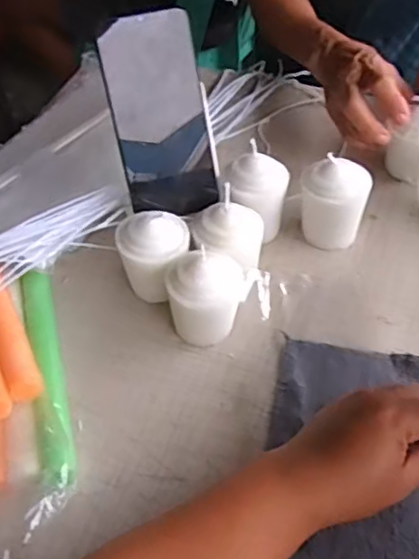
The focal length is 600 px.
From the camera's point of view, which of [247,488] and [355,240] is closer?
[247,488]

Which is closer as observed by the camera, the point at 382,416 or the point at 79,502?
the point at 382,416

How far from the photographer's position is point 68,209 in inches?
20.09

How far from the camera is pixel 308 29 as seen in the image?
653 millimetres

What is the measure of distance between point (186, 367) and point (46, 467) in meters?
0.128

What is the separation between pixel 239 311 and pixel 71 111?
0.278 metres

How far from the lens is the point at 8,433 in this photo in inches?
15.97

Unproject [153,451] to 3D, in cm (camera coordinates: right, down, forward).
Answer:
(-3.9, 12.1, 42.2)

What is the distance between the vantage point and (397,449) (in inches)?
13.69

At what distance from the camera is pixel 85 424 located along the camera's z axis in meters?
0.440

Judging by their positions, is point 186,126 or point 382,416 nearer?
point 382,416

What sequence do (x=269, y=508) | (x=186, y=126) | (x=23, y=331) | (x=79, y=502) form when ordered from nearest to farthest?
(x=269, y=508), (x=79, y=502), (x=23, y=331), (x=186, y=126)

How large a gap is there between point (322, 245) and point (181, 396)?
191 millimetres

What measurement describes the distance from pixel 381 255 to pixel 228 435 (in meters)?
0.221

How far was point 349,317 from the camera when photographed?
1.618 feet

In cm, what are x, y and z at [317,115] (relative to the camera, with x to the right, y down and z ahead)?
(12.2, -18.6, 67.8)

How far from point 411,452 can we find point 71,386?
0.818ft

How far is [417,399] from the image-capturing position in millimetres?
361

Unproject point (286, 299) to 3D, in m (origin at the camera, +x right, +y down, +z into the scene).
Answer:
(0.064, 0.017, 0.500)

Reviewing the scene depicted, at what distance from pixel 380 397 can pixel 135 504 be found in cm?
17.5

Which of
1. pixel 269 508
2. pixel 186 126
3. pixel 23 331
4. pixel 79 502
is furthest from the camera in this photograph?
pixel 186 126

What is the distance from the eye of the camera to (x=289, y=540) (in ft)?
1.100

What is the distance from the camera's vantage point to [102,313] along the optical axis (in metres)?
0.505
